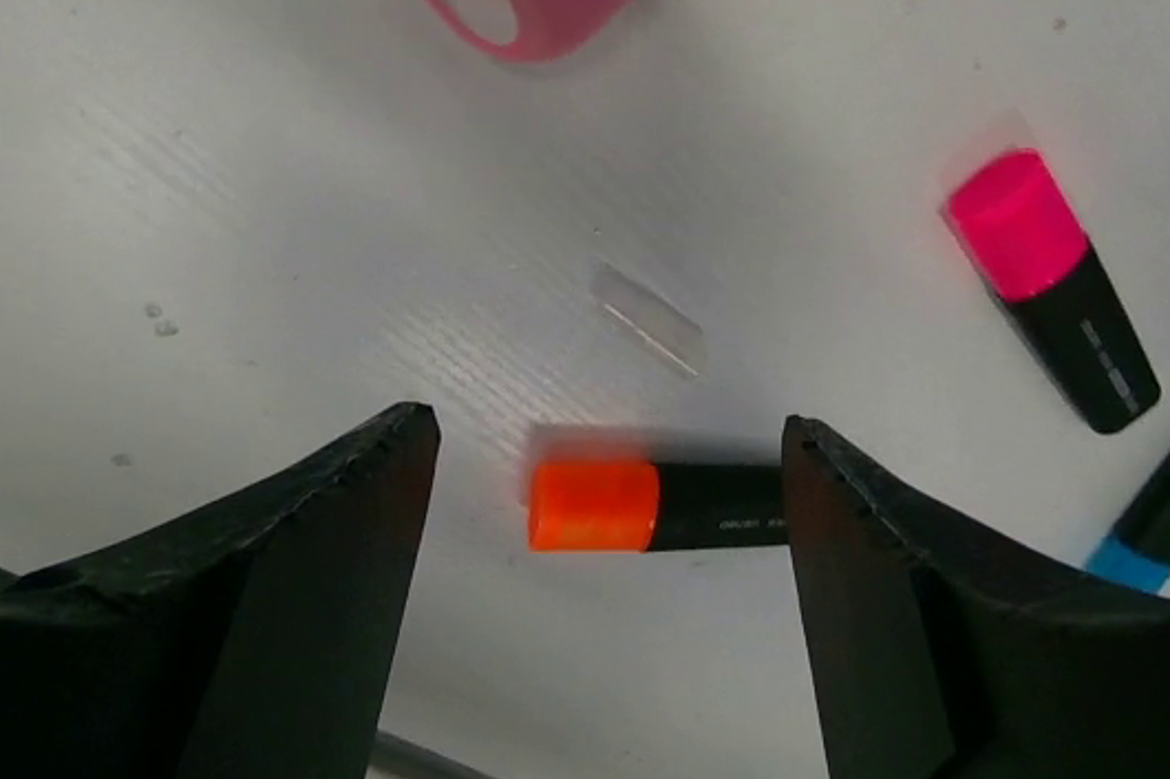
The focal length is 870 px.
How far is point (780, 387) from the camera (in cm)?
24.3
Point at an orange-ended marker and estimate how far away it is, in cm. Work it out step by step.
Position in the image: (590, 506)
Opposite edges: (658, 464), (658, 550)
Size in the image = 550 - 464 = 86 px
True size ≈ 2.4 cm
Depth = focal length · true size / size in the image = 870 · 2.4 / 86 = 24.3 cm
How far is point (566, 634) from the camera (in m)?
0.271
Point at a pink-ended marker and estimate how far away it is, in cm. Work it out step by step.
Position in the image: (1014, 219)
Opposite edges: (1015, 321), (1103, 265)
Size in the image = √((1103 - 1015)² + (321 - 265)²) = 104 px
True size ≈ 2.7 cm
Depth = focal length · true size / size in the image = 870 · 2.7 / 104 = 22.6 cm
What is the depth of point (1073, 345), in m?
0.241
